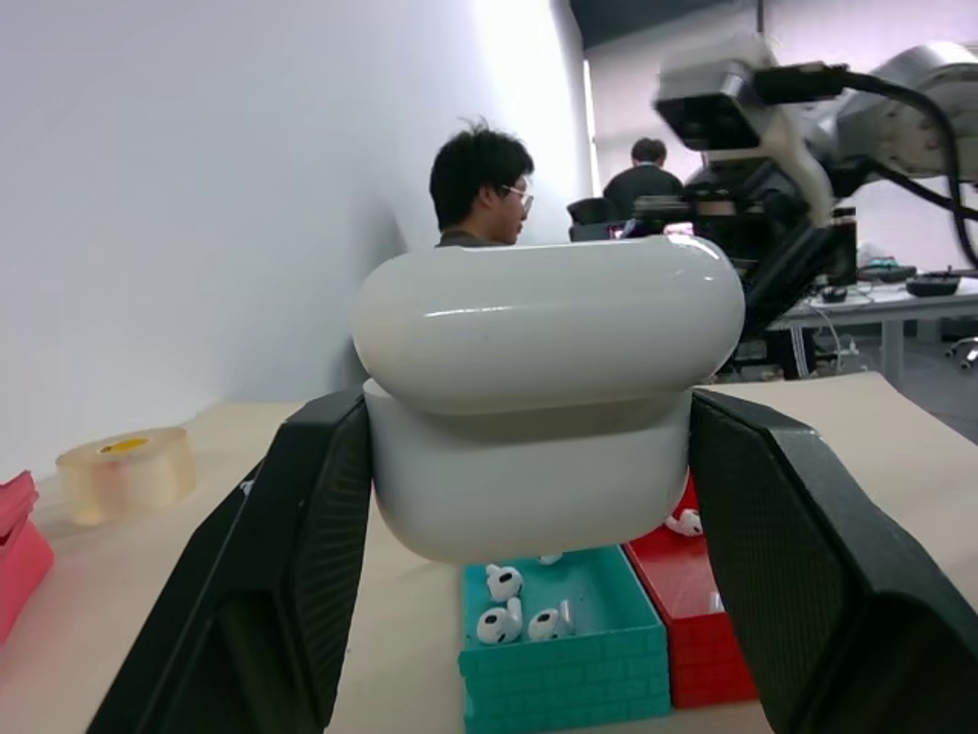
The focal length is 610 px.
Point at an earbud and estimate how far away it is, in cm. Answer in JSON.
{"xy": [500, 626], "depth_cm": 26.5}
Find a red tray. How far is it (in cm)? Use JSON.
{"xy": [708, 669], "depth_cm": 21.6}
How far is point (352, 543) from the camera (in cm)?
8.1
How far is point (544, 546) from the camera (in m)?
0.093
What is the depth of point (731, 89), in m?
0.233
